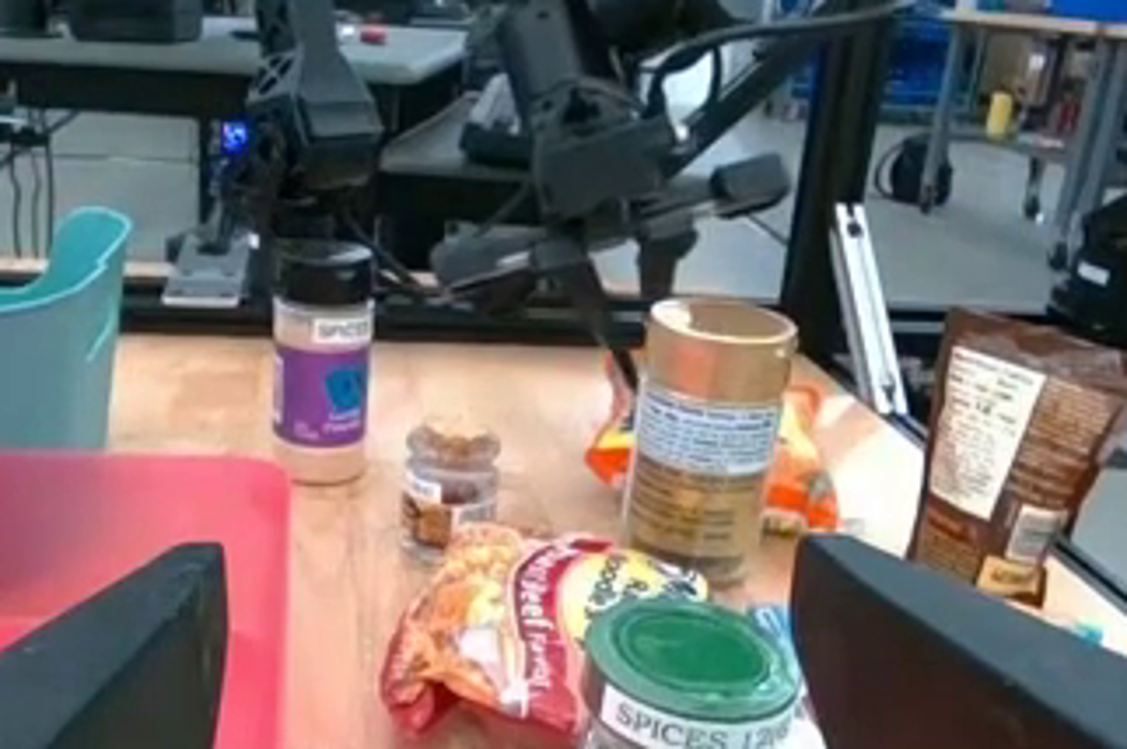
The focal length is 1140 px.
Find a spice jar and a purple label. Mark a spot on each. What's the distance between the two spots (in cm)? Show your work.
Spice jar: at (687, 680), depth: about 21.9 cm
Purple label: at (313, 376), depth: about 53.1 cm
Difference in the image plane: about 11.2 cm
Depth difference = 53.1 - 21.9 = 31.2 cm
Straight-line distance = sqrt(difference in the image plane^2 + depth difference^2) = sqrt(11.2^2 + 31.2^2) = 33.1 cm
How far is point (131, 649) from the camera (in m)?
0.081
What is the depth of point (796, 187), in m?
0.775
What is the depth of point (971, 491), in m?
0.330
